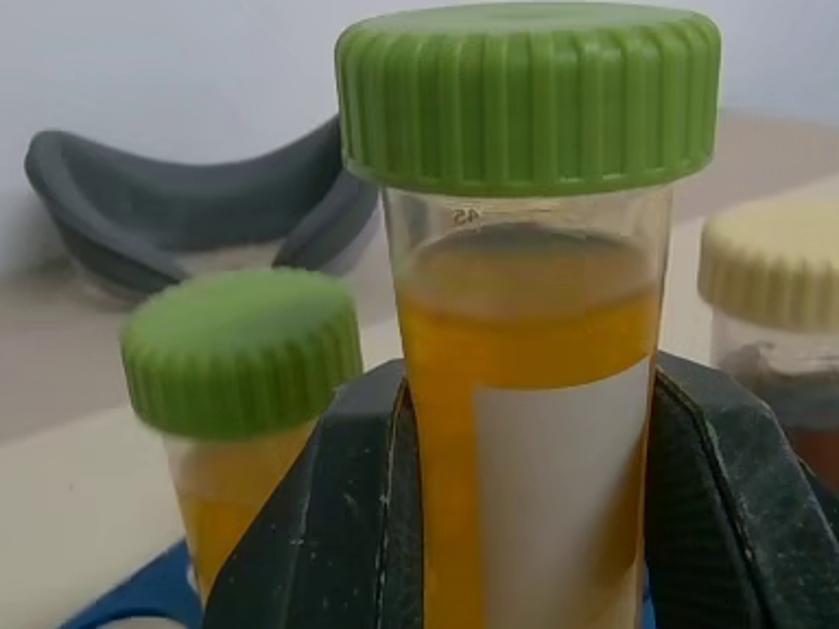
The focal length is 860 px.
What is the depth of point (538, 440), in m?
0.081
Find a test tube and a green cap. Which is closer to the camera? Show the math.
Test tube: at (802, 278), depth ≈ 13.4 cm
Green cap: at (492, 99), depth ≈ 6.9 cm
Compare the depths: 6.9 < 13.4
Answer: green cap
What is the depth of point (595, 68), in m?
0.068
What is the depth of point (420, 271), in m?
0.082
